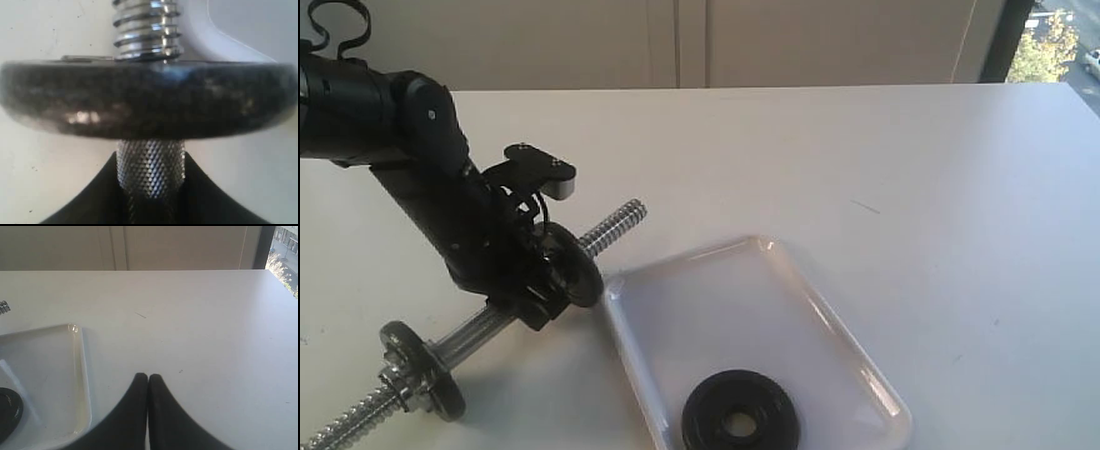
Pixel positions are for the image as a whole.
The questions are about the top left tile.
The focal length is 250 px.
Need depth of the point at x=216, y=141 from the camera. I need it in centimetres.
Depth: 15.3 cm.
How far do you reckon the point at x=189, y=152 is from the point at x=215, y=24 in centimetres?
About 7.3 cm apart.
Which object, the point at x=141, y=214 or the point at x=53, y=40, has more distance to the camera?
The point at x=53, y=40.
